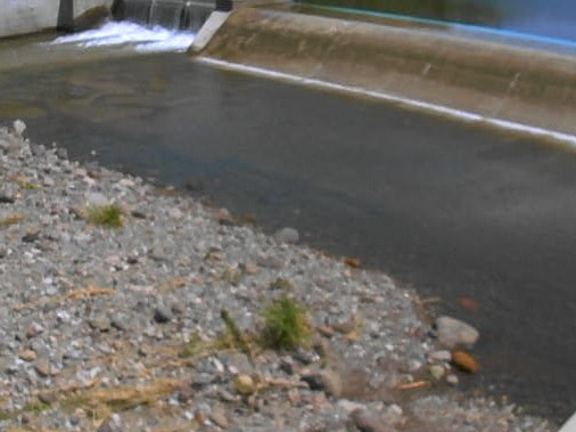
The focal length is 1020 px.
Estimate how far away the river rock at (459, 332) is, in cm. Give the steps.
Edges: (433, 324), (478, 339)
Physical span ≈ 39.7 cm
Span in the image = √((478 - 433)² + (339 - 324)²) = 47 px
Distance = focal length × physical span / span in the image = 1020 × 39.7 / 47 = 861.6 cm
